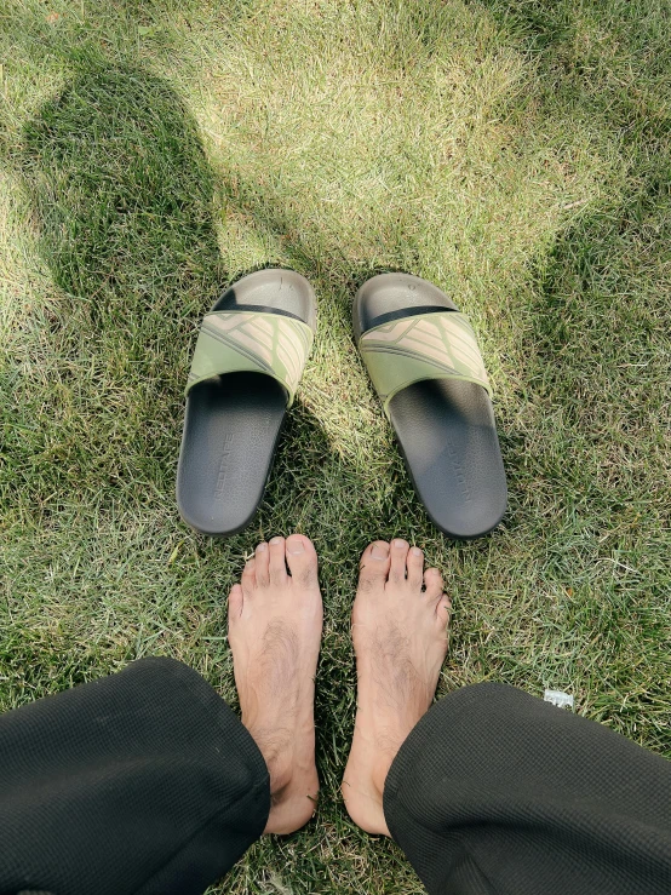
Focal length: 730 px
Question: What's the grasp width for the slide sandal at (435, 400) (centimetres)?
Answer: approximately 10.5 centimetres

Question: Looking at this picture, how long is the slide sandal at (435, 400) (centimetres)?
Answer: approximately 27.4 centimetres

